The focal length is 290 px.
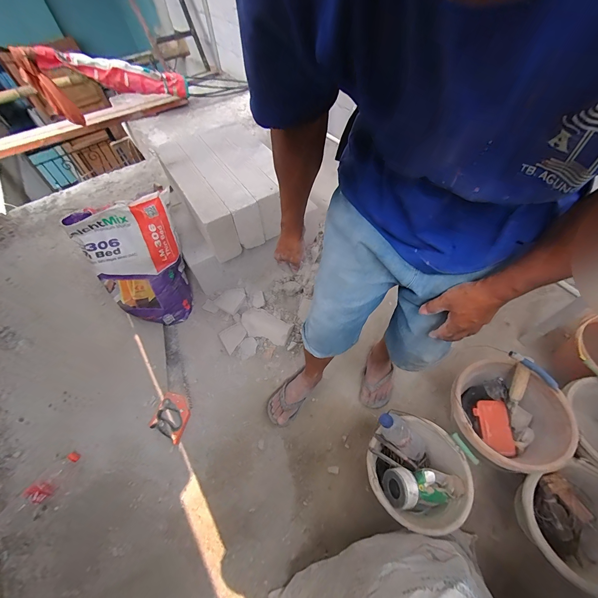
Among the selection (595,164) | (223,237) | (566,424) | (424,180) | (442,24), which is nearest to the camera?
(442,24)

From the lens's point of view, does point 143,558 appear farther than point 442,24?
Yes

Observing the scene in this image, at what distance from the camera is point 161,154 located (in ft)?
3.850

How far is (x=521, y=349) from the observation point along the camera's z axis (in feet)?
3.593

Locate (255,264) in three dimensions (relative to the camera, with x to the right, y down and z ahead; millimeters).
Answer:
(-202, -160, 1341)

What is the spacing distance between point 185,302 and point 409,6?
116.2 cm

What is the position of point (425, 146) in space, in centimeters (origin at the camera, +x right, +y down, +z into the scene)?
(13.2, -15.9, 30.0)

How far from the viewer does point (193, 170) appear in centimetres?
112.7

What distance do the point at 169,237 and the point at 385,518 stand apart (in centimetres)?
112.3

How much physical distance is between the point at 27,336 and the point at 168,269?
0.702 m

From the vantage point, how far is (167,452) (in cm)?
92.4

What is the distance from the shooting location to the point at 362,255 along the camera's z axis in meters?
0.525

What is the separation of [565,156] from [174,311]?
118.5 cm

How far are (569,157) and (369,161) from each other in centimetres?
25.7

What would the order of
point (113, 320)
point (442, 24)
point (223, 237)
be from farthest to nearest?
point (113, 320), point (223, 237), point (442, 24)

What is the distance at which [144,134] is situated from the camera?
2.104 meters

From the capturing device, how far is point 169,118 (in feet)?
7.317

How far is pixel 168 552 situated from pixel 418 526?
2.188 ft

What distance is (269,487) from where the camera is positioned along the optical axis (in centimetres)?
86.1

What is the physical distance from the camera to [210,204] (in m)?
0.989

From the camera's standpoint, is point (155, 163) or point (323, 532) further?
point (155, 163)

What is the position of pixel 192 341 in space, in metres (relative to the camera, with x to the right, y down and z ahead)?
(-0.425, 0.171, 1.149)

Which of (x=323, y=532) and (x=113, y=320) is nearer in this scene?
(x=323, y=532)
